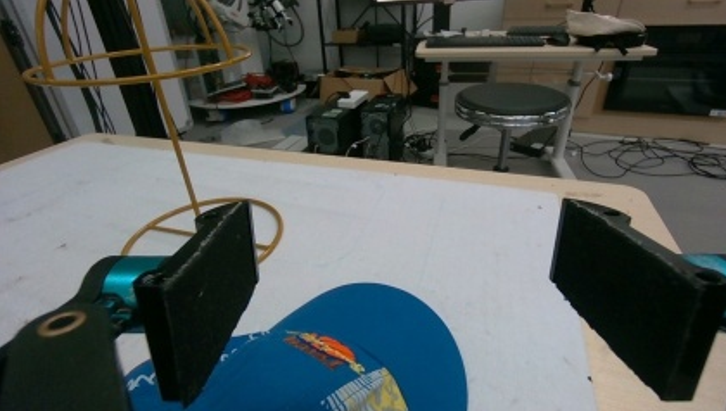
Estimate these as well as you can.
**Question:** Less than 20 ft from the camera: is that where the point at (x=483, y=23) is? Yes or no?
**Answer:** yes

**Question:** Depth of the point at (x=659, y=202) from the viewer? Answer in a sentence.
**Answer:** From the viewpoint of this photo, the point at (x=659, y=202) is 5.3 ft away.

**Question:** Say the depth of the point at (x=37, y=95). Answer in a sentence.
**Answer:** The point at (x=37, y=95) has a depth from the camera of 5.6 ft.

**Question:** which one is more distant the point at (x=299, y=258) or the point at (x=498, y=71)
Answer in a sentence.
**Answer:** Given the point at (x=299, y=258) and the point at (x=498, y=71), the farther one from the lens is the point at (x=498, y=71).

**Question:** How far from the camera would you say the point at (x=664, y=156) is? Answer in a sentence.
**Answer:** The distance from the camera to the point at (x=664, y=156) comes out to 6.7 ft.

**Question:** What is the distance between the camera and the point at (x=38, y=192)? Answer in a sentence.
**Answer:** The camera is separated from the point at (x=38, y=192) by 1.7 ft.

**Question:** Kindly provide the distance between the point at (x=38, y=192) and the point at (x=498, y=71). Answer in a sentence.
**Answer:** The Euclidean distance from the point at (x=38, y=192) to the point at (x=498, y=71) measures 7.3 ft.

